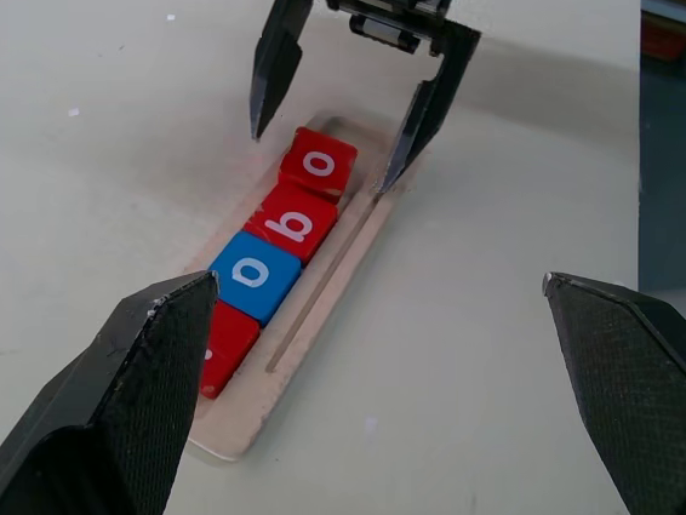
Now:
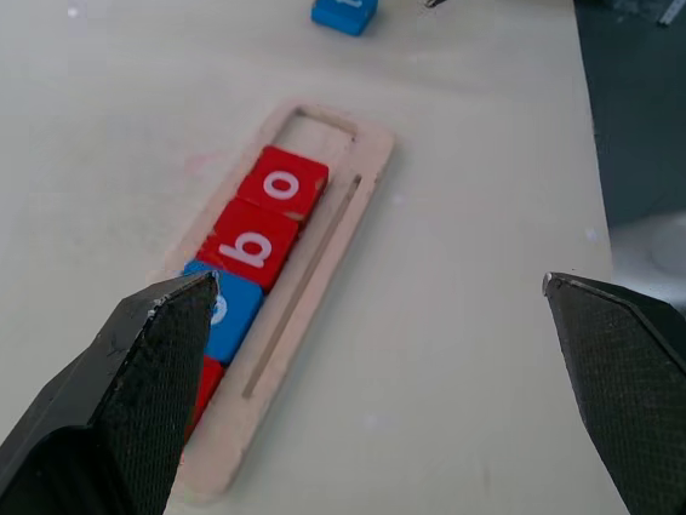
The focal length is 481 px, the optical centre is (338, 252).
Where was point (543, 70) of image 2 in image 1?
[593, 126]
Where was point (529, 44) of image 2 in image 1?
[583, 99]
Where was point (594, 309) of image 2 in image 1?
on the gripper
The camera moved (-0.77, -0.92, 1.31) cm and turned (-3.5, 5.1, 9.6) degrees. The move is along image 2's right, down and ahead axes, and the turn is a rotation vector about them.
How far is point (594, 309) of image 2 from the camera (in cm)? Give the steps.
In image 1: it moves with the camera, so can't triangulate
Depth ≈ 8.5 cm
